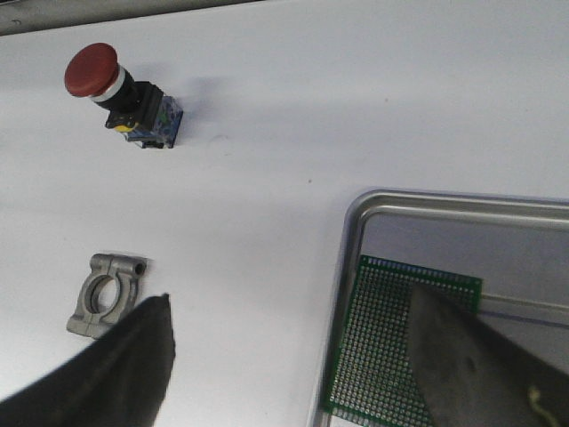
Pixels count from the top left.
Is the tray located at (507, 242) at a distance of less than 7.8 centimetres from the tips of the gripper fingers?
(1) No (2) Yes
1
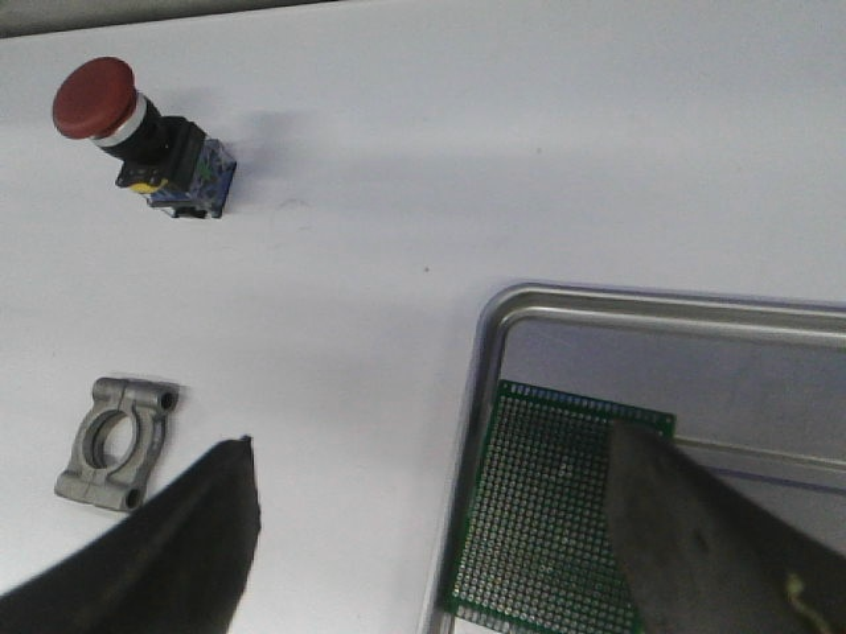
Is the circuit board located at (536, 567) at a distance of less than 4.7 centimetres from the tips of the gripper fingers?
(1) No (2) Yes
1
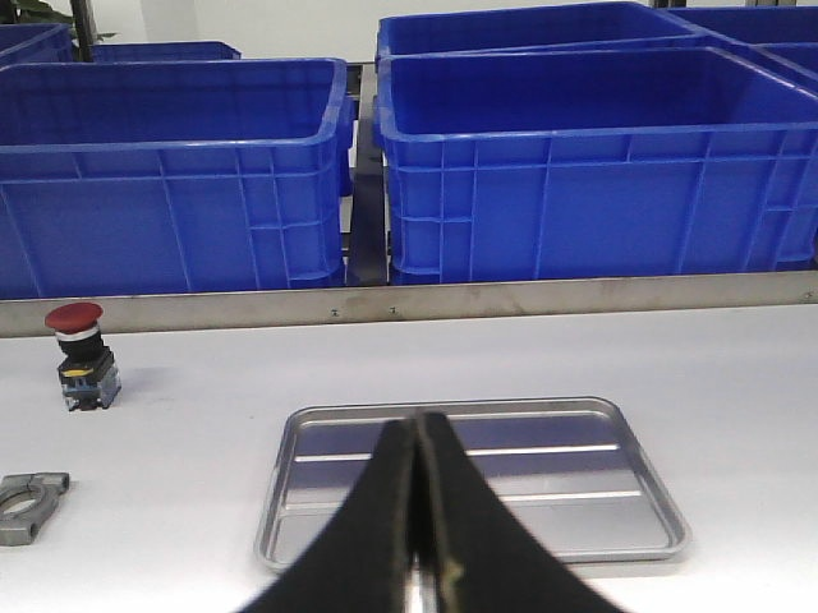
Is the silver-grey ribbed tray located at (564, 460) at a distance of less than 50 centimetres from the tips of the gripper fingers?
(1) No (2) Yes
2
